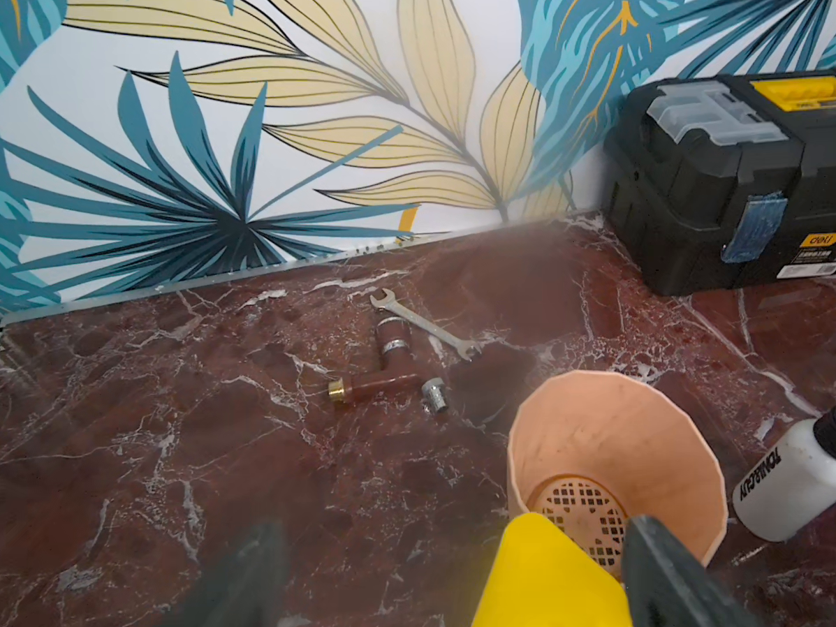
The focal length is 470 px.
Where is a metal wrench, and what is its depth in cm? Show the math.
Pixel: (468, 350)
Opposite edges: (381, 298), (478, 354)
Size in the image = √((478 - 381)² + (354 - 298)²) = 112 px
Actual size ≈ 13.2 cm
Depth = focal length · actual size / size in the image = 470 · 13.2 / 112 = 55.4 cm
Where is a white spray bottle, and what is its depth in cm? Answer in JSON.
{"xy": [813, 466], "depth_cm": 32.9}
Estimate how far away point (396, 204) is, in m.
0.63
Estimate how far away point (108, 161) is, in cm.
49.4
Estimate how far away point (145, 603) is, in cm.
35.4
